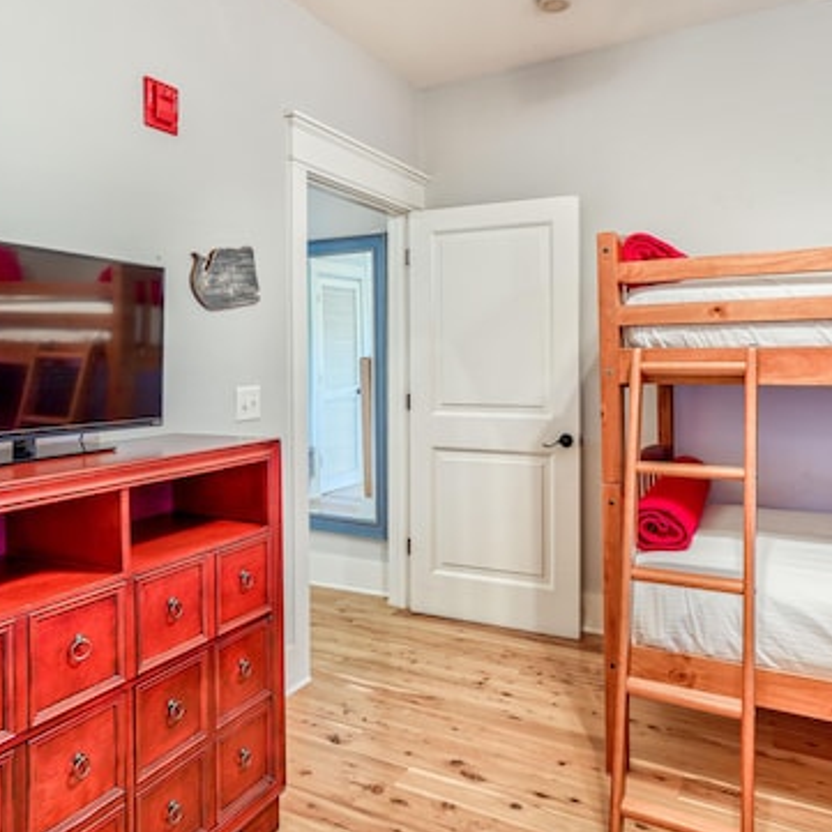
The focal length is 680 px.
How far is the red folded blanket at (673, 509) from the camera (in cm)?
215.6
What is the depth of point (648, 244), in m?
2.36
